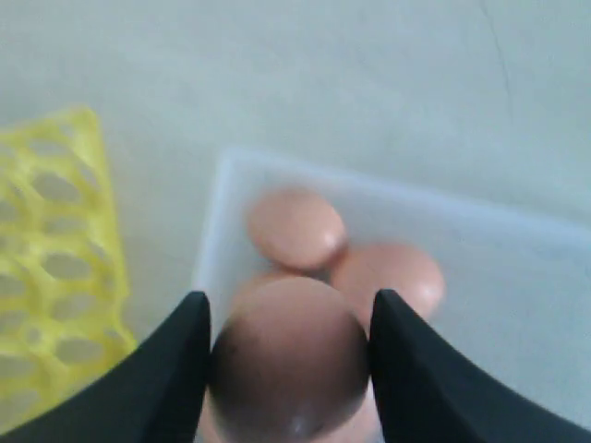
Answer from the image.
Estimate the camera's range to pixel (x=99, y=145). Round it. Tell me briefly.

Roughly 33 cm.

Estimate the camera's range to pixel (x=441, y=357). Round it. Tell me briefly.

Roughly 9 cm.

Estimate the camera's range to pixel (x=370, y=305). Round it. Tell me briefly.

Roughly 24 cm.

Estimate the camera's range to pixel (x=371, y=200). Round it. Tell me briefly.

Roughly 28 cm.

Estimate the camera's range to pixel (x=494, y=30). Round it. Tell me briefly.

Roughly 29 cm.

Estimate the camera's range to pixel (x=142, y=104). Round it. Tell me briefly.

Roughly 33 cm.

What distance separates pixel (x=441, y=357) from pixel (x=371, y=200)? Round it. Tell me briefly.

Around 20 cm, point to point.

Give the depth of pixel (x=219, y=137) relative to the camera. Round it. Answer in a sentence.

It's 31 cm away.

